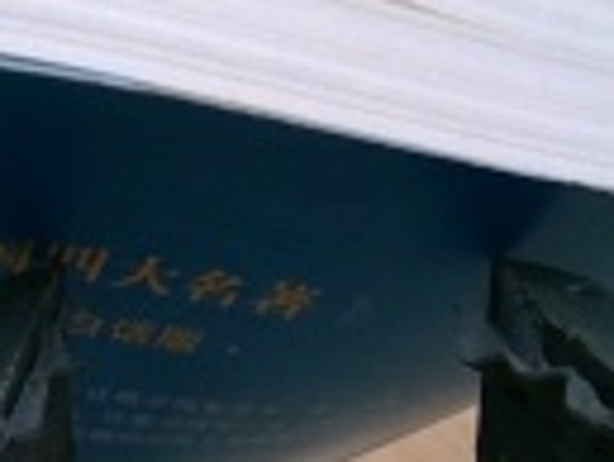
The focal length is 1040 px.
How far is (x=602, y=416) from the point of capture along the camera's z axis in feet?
0.266

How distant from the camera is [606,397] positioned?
0.273 ft

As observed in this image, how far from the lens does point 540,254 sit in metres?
0.113

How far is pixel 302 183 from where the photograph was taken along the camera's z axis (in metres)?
0.094

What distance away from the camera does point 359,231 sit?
0.339 feet

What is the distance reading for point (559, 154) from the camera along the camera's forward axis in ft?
0.324

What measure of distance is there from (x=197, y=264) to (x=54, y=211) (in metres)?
0.020

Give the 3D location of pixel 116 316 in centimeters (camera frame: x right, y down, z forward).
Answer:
(-2.2, 1.0, 11.9)

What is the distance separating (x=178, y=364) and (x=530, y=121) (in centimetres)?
6.6

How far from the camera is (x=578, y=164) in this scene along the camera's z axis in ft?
0.325

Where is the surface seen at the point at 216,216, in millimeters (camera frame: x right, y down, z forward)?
(-9, -1, 97)

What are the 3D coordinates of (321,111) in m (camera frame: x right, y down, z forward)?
(0.001, -0.010, 0.089)

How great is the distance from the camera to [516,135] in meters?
0.097

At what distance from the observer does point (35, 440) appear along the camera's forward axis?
0.074 meters
